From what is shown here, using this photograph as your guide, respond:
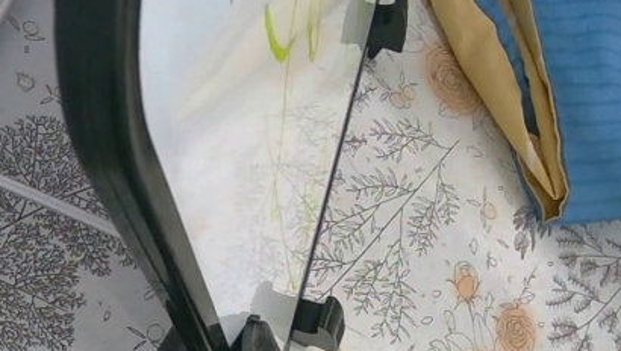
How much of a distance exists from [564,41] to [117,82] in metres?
0.385

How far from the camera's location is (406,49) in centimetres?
36.7

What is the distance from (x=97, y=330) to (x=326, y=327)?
8.3 centimetres

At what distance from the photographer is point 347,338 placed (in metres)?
0.280

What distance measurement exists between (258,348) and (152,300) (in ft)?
0.433

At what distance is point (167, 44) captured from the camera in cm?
7.9

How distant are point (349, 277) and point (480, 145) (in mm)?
126

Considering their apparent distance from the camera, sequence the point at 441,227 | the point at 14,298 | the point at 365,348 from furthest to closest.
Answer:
the point at 441,227 → the point at 365,348 → the point at 14,298

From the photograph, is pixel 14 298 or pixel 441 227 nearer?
pixel 14 298

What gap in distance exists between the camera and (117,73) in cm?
6.6

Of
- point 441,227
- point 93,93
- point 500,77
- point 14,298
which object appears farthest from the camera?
point 500,77

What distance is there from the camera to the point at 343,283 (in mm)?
289

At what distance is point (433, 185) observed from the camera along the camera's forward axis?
1.122ft

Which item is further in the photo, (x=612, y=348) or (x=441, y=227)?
(x=612, y=348)

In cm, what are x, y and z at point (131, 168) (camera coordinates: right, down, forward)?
(-2.0, -0.1, 7.1)

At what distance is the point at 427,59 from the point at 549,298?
0.145 m

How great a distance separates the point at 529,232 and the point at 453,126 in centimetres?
7.2

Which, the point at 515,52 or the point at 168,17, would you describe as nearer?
the point at 168,17

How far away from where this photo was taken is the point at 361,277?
11.65 inches

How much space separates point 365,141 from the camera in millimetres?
326

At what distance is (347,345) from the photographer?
0.913 feet

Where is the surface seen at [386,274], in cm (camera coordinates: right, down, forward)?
(3.5, 4.6, 30.4)

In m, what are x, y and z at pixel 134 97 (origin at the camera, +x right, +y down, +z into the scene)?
(-0.019, -0.008, 0.069)
